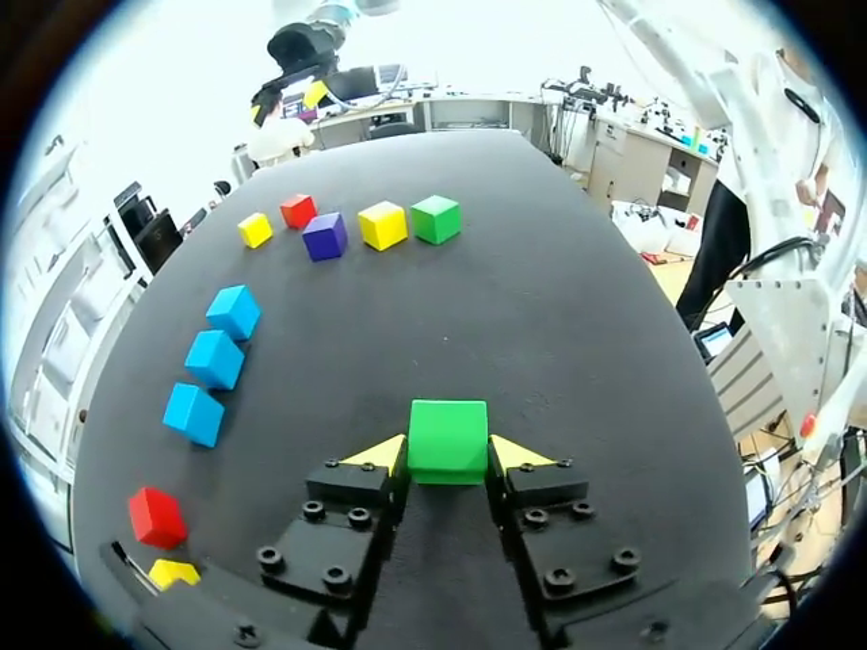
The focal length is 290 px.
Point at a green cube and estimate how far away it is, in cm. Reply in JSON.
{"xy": [435, 215], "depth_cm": 21.6}
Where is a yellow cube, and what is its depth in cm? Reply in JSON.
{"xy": [384, 220], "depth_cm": 21.9}
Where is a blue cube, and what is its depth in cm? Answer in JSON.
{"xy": [233, 312], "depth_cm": 16.4}
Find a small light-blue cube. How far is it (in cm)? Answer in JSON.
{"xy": [214, 359], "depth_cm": 13.9}
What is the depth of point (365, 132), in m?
2.118
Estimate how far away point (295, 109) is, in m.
1.684
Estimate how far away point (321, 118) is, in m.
1.749
